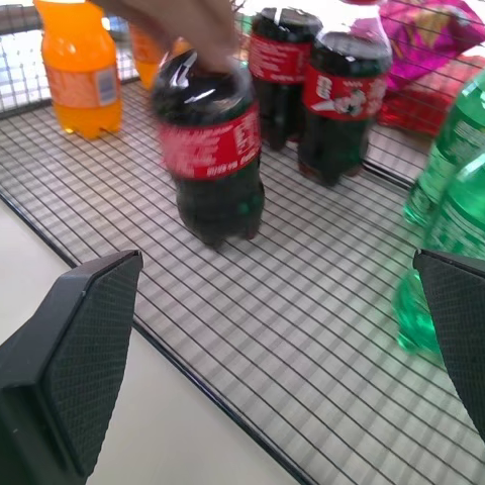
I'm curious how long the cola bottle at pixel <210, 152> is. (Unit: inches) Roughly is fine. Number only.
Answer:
5
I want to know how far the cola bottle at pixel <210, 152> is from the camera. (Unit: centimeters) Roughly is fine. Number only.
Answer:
23
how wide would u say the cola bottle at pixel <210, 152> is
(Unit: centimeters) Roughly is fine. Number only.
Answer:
6
